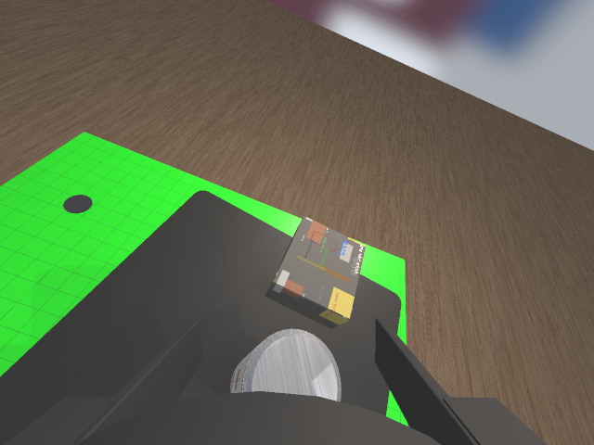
* **the box at 318,273 depth (from camera):** 25 cm.
* **viewer distance to the can at 290,367:** 12 cm.
* **the box at 318,273 distance from the can at 290,367:** 13 cm.
* **proximity winner the coin at 77,204 vs the point at 337,142:** The coin at 77,204.
* **straight-line distance the coin at 77,204 to the point at 334,156:** 179 cm.
* **3D dist the point at 105,332 to the point at 32,44:** 258 cm.
* **the point at 32,44 farther than the point at 105,332 by:** 144 cm.
* **the point at 334,156 z distance from camera:** 190 cm.
